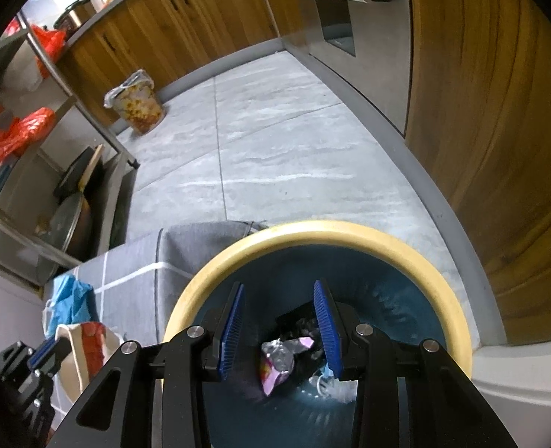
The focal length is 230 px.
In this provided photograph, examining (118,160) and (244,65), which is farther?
(244,65)

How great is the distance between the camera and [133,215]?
710mm

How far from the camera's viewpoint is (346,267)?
0.682 feet

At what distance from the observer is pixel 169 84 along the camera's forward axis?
1.074 m

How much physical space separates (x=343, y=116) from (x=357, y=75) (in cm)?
18.2

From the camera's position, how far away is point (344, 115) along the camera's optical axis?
0.640 meters

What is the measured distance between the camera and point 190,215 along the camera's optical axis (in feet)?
2.013

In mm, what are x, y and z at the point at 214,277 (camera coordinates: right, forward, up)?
(-54, 195, -47)

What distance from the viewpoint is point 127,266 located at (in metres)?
0.277

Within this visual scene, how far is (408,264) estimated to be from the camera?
0.152m

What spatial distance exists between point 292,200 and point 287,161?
0.135 m

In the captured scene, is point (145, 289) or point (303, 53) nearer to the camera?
point (145, 289)

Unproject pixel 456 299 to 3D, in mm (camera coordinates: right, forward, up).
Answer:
(135, 124, -56)

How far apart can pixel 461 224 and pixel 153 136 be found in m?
1.225

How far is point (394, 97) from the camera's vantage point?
0.358 m

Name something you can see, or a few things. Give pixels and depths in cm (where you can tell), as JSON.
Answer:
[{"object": "bin", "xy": [191, 283], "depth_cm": 19.4}, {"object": "cup", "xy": [84, 346]}, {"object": "foil wrapper", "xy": [277, 361], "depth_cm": 27.9}]

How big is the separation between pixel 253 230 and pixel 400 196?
1.133 ft

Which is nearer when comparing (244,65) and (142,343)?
(142,343)
